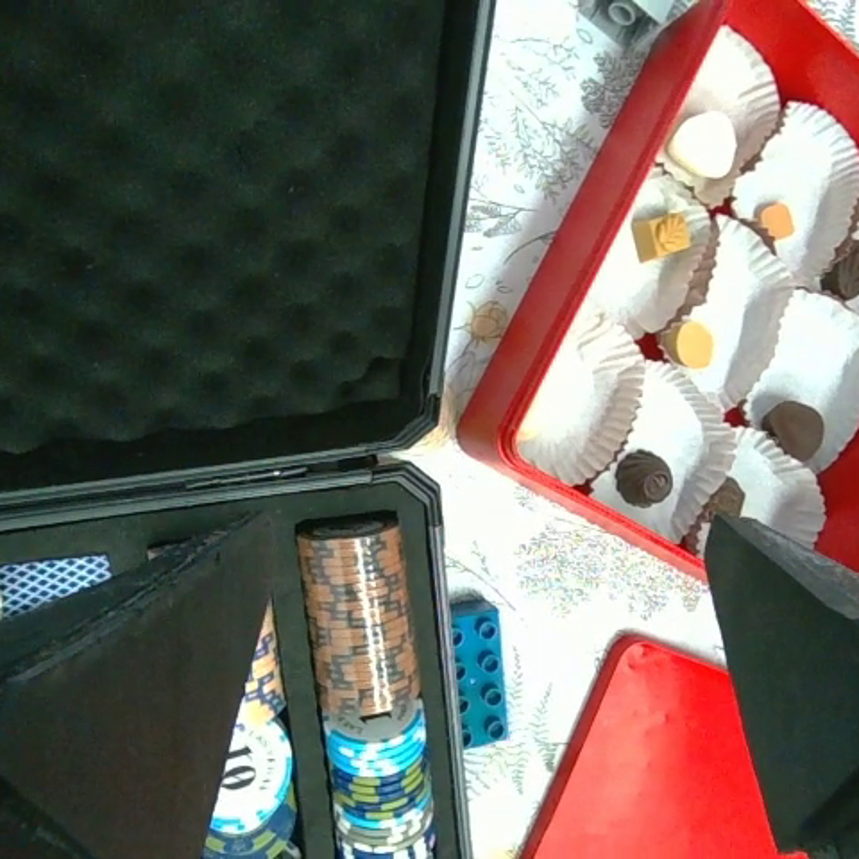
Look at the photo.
### Which direction, right or left, in the image should the box lid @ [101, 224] be carried to place it onto the small blue block @ [475, 616]? Return JSON.
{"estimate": "right"}

### Quick one: tapping the box lid to move it nearer the small blue block @ [475, 616]. left or right side, as seen in the image? Return JSON.
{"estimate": "left"}

### Would a depth camera at this viewpoint give the small blue block @ [475, 616] a greater depth reading than the box lid? Return JSON.
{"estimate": "yes"}

### Flicking between left and right images of a stereo camera here, which would appear to jump less: the small blue block @ [475, 616] or the box lid? Return JSON.
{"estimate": "the small blue block"}

